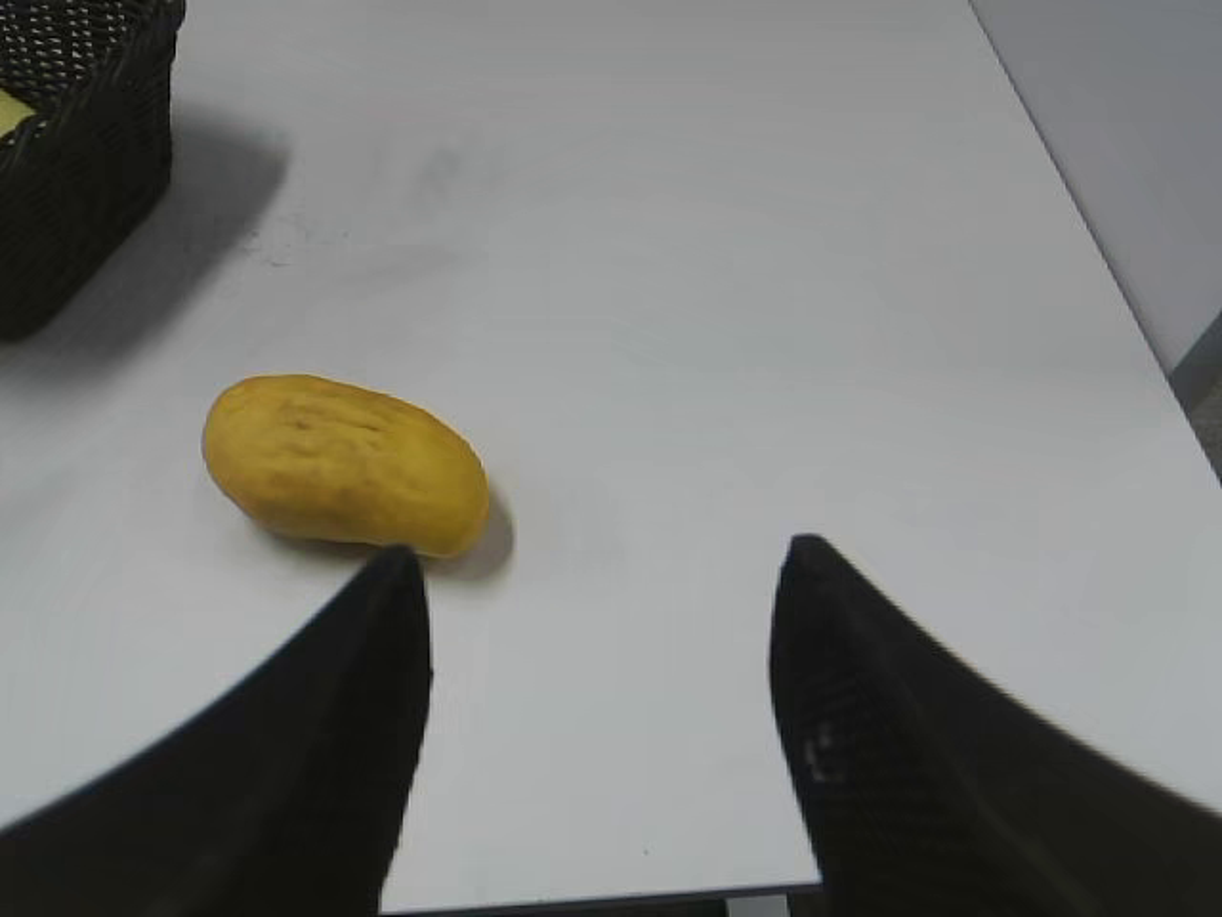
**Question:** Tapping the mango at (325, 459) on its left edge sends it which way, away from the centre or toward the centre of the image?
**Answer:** toward the centre

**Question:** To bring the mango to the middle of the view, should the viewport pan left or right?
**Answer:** left

